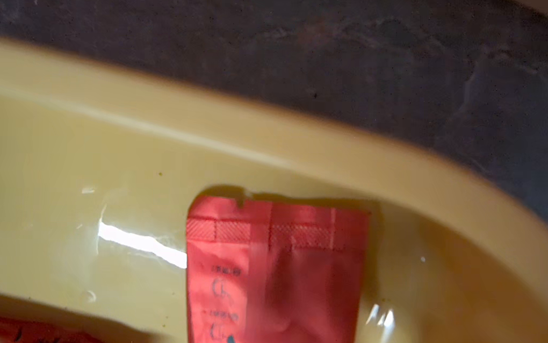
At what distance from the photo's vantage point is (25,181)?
0.406ft

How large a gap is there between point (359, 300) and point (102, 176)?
0.089 m

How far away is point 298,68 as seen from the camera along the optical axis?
156mm

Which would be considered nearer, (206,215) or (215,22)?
(206,215)

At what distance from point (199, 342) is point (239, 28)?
121 millimetres

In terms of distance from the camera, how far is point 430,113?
142 millimetres

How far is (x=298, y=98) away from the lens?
15.6 centimetres

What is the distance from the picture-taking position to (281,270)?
10.7 cm

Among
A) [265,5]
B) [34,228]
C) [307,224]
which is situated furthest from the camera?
[265,5]

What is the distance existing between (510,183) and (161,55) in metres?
0.157

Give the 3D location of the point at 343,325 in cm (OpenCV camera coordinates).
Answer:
(2.1, 4.4, 10.7)

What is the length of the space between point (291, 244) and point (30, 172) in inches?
3.52

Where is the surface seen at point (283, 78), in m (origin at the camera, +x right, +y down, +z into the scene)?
(0.004, -0.036, 0.158)

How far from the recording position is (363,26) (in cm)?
15.0

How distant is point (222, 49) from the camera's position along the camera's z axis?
168 millimetres

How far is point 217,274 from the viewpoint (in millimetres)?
111

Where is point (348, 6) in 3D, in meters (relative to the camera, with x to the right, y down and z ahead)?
(0.030, -0.060, 0.151)

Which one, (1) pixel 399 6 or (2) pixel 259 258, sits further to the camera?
(1) pixel 399 6

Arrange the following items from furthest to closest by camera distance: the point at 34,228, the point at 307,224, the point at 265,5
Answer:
the point at 265,5, the point at 34,228, the point at 307,224

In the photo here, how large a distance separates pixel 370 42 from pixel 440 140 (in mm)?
45

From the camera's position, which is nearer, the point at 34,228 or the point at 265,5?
the point at 34,228

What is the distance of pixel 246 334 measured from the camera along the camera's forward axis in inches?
4.39

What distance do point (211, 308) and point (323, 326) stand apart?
3.6 cm
